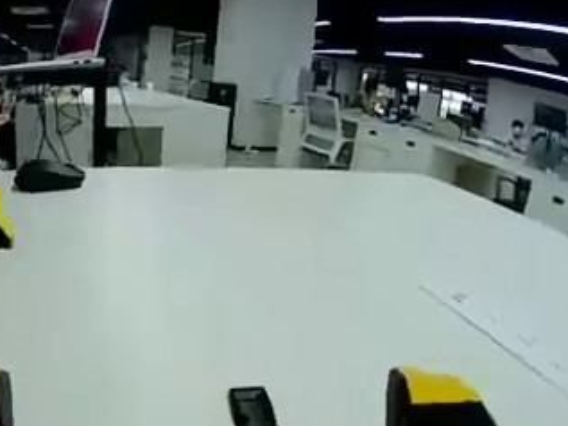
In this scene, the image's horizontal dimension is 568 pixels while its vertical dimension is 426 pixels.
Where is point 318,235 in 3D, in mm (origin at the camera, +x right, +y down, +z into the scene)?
(41, 26, 449)

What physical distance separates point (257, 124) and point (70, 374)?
4.820 m

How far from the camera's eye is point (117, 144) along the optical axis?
69.72 inches

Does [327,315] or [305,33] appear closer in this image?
[327,315]

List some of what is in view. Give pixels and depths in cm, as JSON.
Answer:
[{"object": "buckle", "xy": [253, 417], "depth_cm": 17.1}]

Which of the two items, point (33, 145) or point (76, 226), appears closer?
point (76, 226)

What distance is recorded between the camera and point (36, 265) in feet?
0.887

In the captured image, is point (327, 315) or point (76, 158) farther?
point (76, 158)

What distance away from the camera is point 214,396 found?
19.9 cm

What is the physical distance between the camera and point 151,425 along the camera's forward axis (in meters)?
0.165

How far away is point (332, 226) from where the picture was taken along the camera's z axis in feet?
1.590

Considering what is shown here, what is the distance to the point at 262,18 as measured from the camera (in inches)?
177.42

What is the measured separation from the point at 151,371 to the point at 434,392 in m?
0.171

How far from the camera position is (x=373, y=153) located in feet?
9.687

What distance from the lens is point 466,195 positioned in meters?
0.857

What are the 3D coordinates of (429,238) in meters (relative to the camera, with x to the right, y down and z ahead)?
(0.207, 0.035, 0.505)

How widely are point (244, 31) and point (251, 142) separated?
58.26 inches

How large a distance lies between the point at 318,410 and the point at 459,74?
5920 mm
